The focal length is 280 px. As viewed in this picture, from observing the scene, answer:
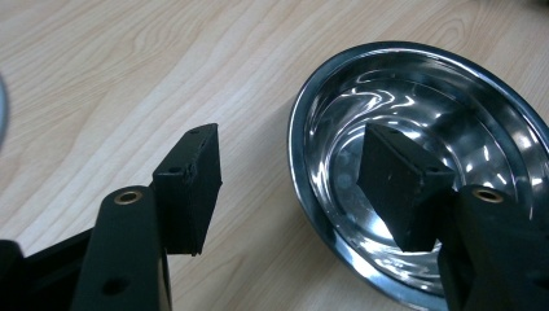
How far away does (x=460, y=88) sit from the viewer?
0.533 feet

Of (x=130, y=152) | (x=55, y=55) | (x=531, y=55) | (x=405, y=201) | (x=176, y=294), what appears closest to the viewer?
(x=405, y=201)

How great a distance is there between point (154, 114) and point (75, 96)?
0.173ft

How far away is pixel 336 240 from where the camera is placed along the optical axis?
0.11 meters

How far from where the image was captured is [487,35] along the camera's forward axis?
9.53 inches

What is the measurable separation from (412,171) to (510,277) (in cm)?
3.3

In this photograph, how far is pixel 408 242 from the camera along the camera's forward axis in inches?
3.20

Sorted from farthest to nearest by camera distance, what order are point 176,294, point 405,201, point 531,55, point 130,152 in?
point 531,55, point 130,152, point 176,294, point 405,201

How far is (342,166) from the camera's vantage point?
0.550 feet

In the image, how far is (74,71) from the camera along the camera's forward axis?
0.609ft

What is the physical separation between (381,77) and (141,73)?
0.16m

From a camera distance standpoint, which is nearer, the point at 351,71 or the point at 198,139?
the point at 198,139

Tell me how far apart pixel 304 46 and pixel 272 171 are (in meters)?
0.11

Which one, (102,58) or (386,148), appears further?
(102,58)

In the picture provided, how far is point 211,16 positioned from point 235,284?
19.2 cm

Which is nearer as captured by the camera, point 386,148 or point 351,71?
point 386,148

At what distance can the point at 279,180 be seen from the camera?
0.551 feet

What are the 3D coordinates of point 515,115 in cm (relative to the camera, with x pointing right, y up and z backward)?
(13.4, 2.1, -15.3)

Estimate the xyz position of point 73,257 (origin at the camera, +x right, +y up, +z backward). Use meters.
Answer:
(-0.048, -0.025, -0.067)

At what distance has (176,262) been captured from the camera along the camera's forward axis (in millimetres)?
144

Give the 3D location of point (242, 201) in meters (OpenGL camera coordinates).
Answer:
(-0.017, -0.027, -0.161)

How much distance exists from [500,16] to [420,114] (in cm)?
17.4

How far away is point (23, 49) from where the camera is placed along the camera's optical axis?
0.19 metres
